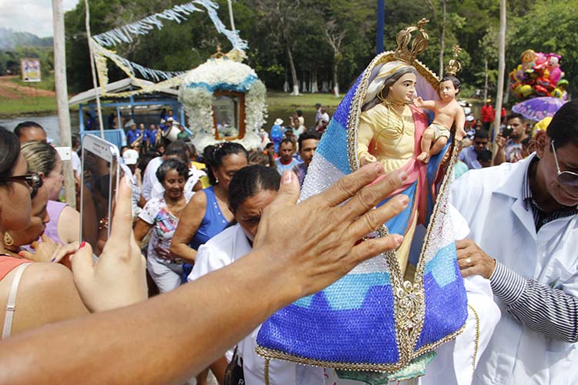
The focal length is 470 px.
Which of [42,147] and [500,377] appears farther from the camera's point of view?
[42,147]

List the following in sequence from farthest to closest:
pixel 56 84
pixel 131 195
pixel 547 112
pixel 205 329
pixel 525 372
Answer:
1. pixel 547 112
2. pixel 56 84
3. pixel 525 372
4. pixel 131 195
5. pixel 205 329

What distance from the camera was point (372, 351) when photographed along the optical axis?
60.1 inches

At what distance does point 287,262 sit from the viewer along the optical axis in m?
0.94

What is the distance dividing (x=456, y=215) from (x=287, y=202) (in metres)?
1.25

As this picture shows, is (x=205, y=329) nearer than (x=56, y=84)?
Yes

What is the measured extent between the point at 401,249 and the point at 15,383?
1269mm

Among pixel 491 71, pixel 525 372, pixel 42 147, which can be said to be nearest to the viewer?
pixel 525 372

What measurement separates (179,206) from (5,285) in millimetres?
2658

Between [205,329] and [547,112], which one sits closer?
[205,329]

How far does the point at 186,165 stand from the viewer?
4.23m

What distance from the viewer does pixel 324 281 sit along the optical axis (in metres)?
0.98

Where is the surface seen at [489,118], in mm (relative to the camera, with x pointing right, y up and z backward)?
(6359, 2331, -14867)

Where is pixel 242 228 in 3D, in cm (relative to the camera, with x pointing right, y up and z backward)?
(-24, -18, -237)

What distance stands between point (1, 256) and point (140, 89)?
16463mm

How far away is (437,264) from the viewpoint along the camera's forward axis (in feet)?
5.51

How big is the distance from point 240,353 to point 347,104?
1.17m

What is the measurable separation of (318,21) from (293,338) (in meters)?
38.7

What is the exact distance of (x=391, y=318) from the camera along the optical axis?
5.01ft

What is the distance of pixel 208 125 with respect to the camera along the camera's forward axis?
380 inches

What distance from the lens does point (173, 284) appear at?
373 cm

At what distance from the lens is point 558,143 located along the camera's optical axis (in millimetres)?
1982

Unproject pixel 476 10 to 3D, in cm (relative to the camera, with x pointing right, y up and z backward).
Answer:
(1440, 1399, -3603)
